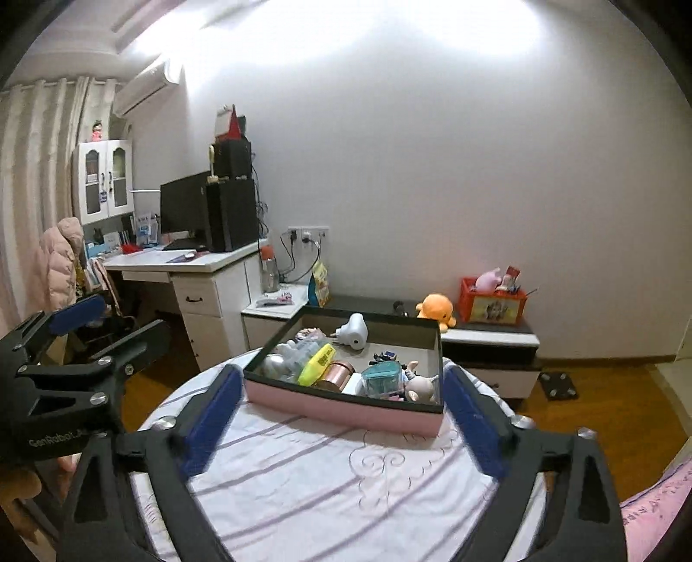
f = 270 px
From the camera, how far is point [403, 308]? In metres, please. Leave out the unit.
1.32
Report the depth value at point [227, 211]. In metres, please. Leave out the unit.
1.18
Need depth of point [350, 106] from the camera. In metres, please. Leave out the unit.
1.12
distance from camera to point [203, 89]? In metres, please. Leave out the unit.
1.23
